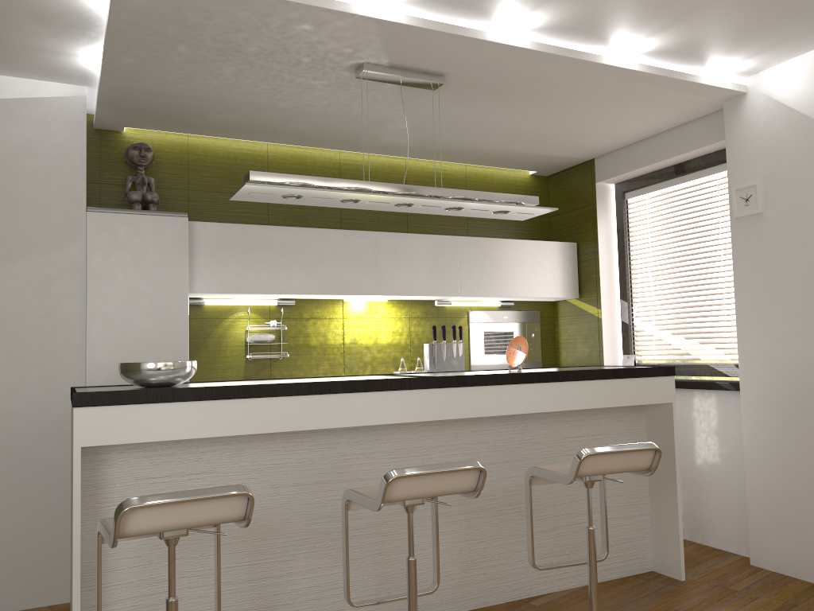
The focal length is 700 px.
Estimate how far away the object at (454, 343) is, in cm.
514.1
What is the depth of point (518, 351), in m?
3.948
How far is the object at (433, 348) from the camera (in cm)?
506.4
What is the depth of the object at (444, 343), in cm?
510.1
